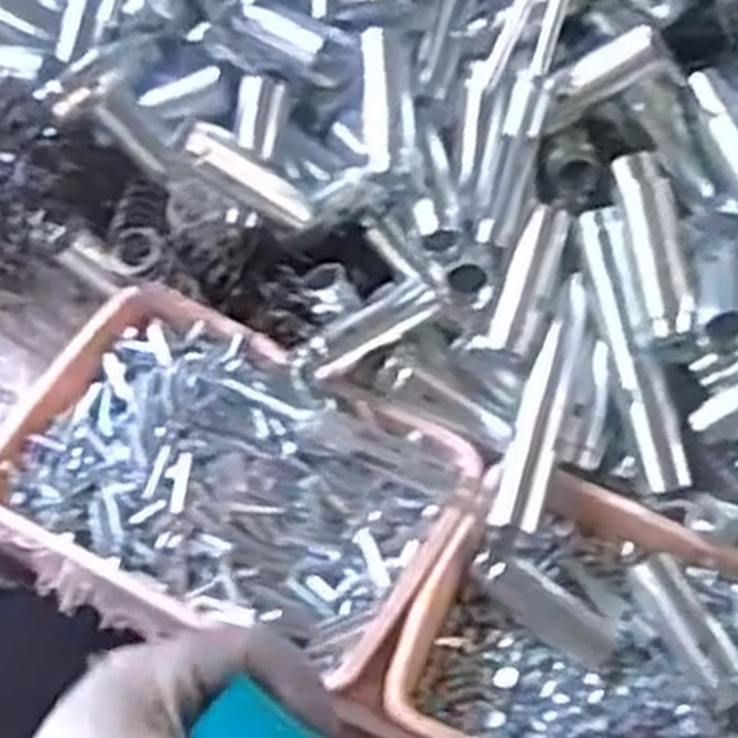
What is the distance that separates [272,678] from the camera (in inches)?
14.90

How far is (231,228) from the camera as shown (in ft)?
1.914

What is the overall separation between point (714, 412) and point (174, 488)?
0.795 ft

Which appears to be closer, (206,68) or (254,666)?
(254,666)

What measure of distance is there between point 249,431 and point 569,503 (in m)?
0.150

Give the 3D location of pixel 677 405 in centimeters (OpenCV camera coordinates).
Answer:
(13.8, 1.6, 52.8)

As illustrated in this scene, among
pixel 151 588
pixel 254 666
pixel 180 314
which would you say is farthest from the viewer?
pixel 180 314

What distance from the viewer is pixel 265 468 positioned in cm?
53.5

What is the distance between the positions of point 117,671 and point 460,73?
0.320 meters

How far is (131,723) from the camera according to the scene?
36.6 cm

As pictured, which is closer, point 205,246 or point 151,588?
point 151,588

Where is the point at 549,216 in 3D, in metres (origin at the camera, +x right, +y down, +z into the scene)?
(0.083, -0.070, 0.549)

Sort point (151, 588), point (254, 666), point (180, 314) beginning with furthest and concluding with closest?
point (180, 314) → point (151, 588) → point (254, 666)

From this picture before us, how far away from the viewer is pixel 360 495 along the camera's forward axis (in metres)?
0.533

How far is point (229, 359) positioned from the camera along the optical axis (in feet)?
1.832

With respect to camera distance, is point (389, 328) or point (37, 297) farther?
point (37, 297)

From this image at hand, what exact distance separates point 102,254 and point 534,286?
21.3 centimetres

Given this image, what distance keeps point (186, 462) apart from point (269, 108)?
173mm

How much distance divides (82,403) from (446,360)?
17.4 cm

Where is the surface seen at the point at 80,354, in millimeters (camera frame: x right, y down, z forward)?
(-138, -7, 569)

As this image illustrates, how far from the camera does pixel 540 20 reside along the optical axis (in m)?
0.536

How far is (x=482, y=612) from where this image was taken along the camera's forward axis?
20.54 inches

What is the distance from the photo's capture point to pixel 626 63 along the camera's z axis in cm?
53.5
